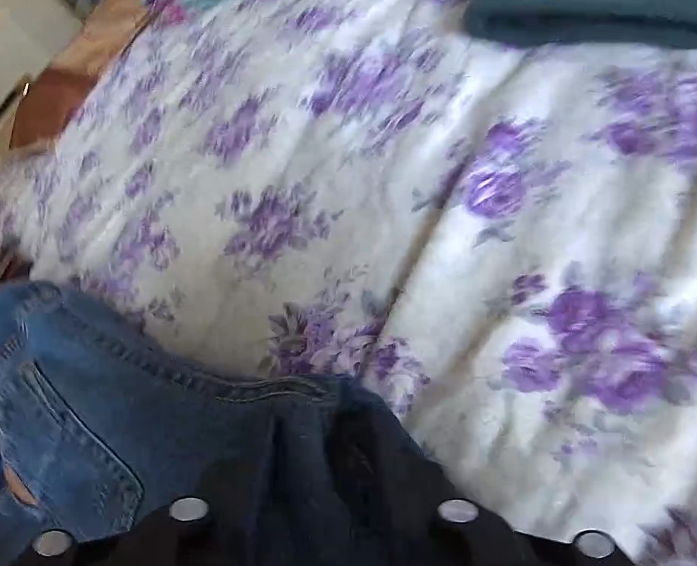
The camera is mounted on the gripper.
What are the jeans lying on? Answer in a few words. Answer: A white floral bedspread
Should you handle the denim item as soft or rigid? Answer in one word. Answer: Soft
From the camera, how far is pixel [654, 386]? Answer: Approx. 9.2 cm
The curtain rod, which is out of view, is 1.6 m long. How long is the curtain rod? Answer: The curtain rod is 1.6 m long.
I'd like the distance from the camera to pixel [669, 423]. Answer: Approx. 8.5 cm
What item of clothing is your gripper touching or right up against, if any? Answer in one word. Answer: Jeans
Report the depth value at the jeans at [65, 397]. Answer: Approx. 15.1 cm
